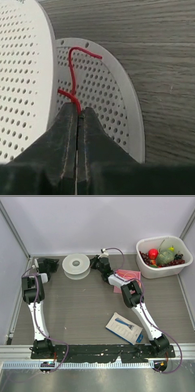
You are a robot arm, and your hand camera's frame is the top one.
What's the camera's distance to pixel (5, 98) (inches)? roughly 5.7 in
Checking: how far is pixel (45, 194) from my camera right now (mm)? roughly 42 mm
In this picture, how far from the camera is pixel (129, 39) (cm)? roughly 19.7 cm
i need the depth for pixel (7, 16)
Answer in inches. roughly 7.0 in
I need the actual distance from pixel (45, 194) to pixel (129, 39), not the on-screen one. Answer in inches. roughly 6.5 in
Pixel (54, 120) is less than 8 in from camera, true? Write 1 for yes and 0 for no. 1
